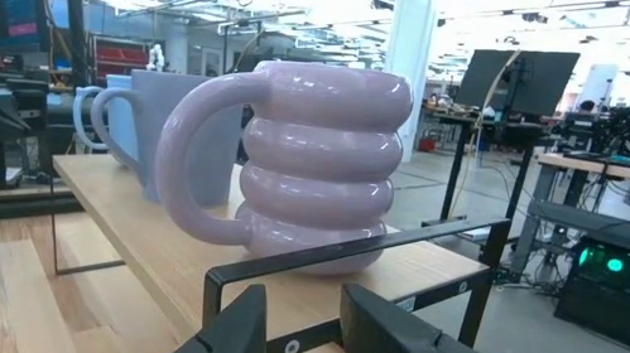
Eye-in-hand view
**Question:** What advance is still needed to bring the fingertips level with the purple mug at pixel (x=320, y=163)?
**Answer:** ~10.0cm

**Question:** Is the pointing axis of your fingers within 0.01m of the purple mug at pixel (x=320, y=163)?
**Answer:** No

